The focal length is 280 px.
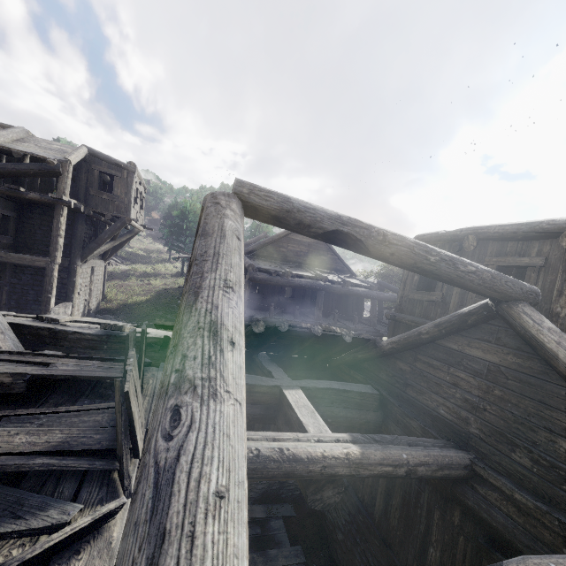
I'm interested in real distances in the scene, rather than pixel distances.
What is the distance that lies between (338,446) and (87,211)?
53.3ft

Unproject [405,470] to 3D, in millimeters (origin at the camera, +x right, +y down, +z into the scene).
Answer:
(1709, 2623, 3949)

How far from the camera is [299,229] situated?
369cm

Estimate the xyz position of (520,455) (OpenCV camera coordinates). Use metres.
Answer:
(3.28, 2.38, 3.91)

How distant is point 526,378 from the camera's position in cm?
409

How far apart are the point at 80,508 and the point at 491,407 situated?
527 centimetres

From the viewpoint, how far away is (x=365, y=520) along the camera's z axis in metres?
6.52

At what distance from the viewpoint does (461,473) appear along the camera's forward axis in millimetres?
4238

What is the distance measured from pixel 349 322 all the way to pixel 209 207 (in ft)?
55.0

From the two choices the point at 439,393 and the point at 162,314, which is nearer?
the point at 439,393

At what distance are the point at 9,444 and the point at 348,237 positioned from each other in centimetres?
395

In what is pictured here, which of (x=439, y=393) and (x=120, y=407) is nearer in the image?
(x=120, y=407)

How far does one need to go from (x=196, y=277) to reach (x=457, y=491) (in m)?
5.26

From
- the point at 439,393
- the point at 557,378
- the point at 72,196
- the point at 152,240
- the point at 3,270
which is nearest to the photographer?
the point at 557,378

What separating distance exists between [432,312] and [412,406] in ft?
13.2

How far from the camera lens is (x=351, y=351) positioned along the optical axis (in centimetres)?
777

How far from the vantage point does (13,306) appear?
13766mm

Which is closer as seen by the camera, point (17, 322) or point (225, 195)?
point (225, 195)

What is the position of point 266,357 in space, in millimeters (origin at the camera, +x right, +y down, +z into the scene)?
(-437, 1994, 7551)

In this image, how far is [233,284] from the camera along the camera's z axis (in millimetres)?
2023

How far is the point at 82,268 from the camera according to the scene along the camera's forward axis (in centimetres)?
1518

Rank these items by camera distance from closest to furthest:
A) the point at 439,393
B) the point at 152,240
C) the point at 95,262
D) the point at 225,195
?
the point at 225,195 < the point at 439,393 < the point at 95,262 < the point at 152,240

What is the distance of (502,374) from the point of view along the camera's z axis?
438 cm
